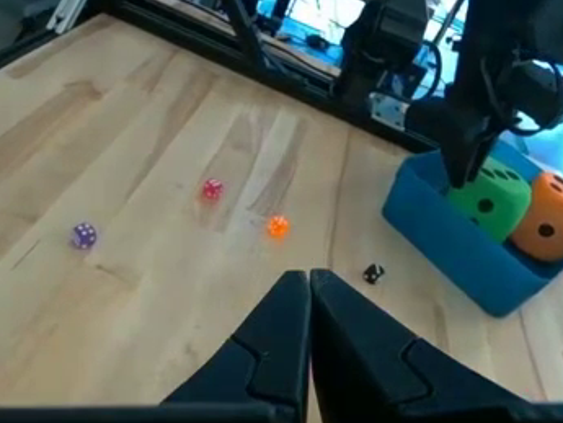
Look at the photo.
### Camera-to-spot at pixel column 36, row 206 range? Use a full sentence.
From where the picture was taken, the spot at pixel column 36, row 206 is about 404 mm away.

### Can you tell me which is farther away, the spot at pixel column 18, row 286 or the spot at pixel column 509, row 293? Use a full sentence.
Comparing the spot at pixel column 18, row 286 with the spot at pixel column 509, row 293, the object at greater depth is the spot at pixel column 509, row 293.

### Estimate how far from the lens the spot at pixel column 131, row 100 is. Use a full sentence.
The photo places the spot at pixel column 131, row 100 at a depth of 573 mm.

### Is the spot at pixel column 402, row 392 nearer to the point the photo was taken from than the spot at pixel column 56, row 284? Reply YES or NO.
YES

### Calculate the distance from the spot at pixel column 56, row 284 to the spot at pixel column 443, row 139. Use a full sentence.
The direct distance between the spot at pixel column 56, row 284 and the spot at pixel column 443, row 139 works out to 351 mm.

### What's the range from the camera to the spot at pixel column 443, row 139? Use a full sentence.
The estimated depth of the spot at pixel column 443, row 139 from the camera is 494 mm.

### how far the spot at pixel column 509, row 293 from the spot at pixel column 18, row 286
Use a full sentence.
Measured point to point, the spot at pixel column 509, row 293 and the spot at pixel column 18, row 286 are 422 mm apart.

